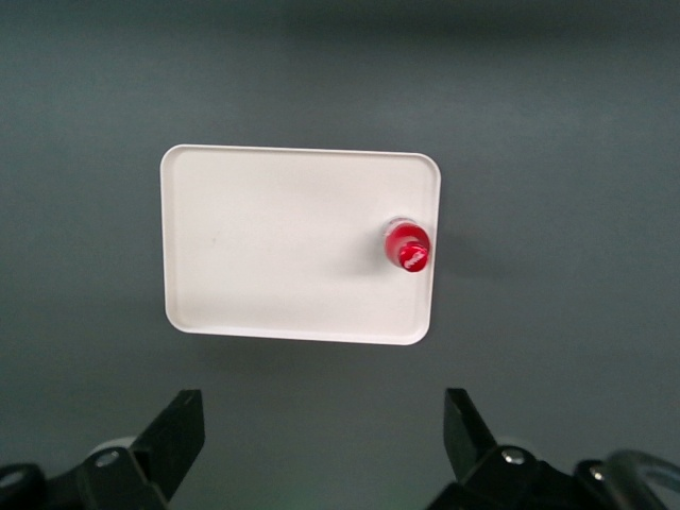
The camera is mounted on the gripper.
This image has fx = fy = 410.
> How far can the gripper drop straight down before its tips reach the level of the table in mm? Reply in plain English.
I'd estimate 426 mm.
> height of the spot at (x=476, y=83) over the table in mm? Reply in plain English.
It's 0 mm up.
